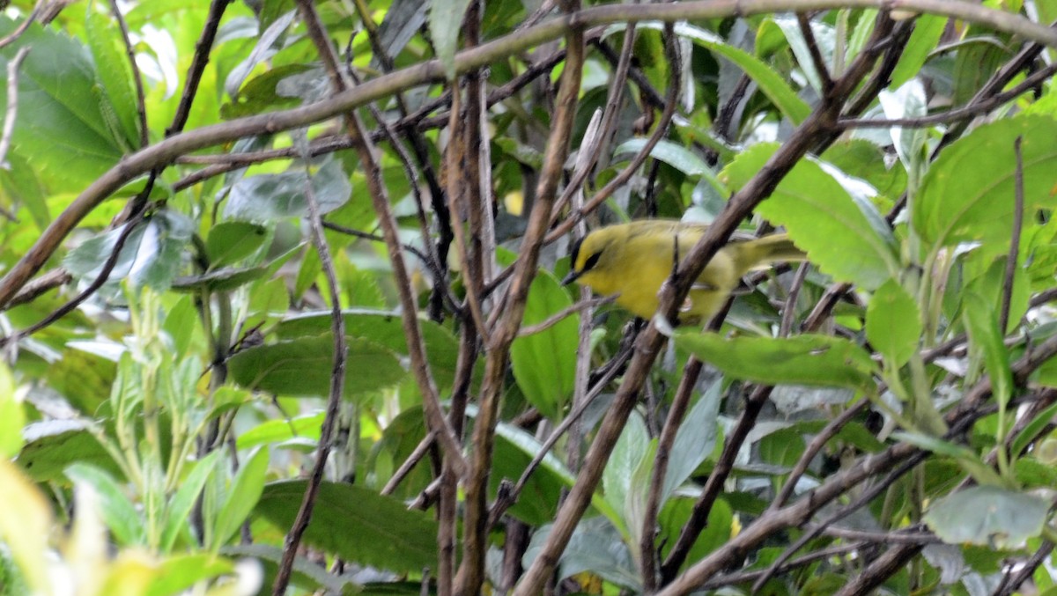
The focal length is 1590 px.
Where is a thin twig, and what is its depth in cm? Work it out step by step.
Location: (1013, 236)
Edges: (1004, 333), (1021, 136)
Size in pixels = sqrt((1021 - 1004)^2 + (333 - 136)^2) = 198 px
Physical size ≈ 10.0 cm
Distance = focal length * physical size / size in pixels = 1590 * 10.0 / 198 = 80.3 cm
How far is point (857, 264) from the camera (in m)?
0.839
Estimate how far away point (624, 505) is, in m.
0.889
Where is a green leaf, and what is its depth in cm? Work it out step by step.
Location: (786, 359)
Edges: (676, 344), (876, 370)
Size in pixels = sqrt((876 - 676)^2 + (370 - 344)^2) = 202 px
Physical size ≈ 10.3 cm
Distance = focal length * physical size / size in pixels = 1590 * 10.3 / 202 = 81.1 cm
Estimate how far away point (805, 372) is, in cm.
81.2
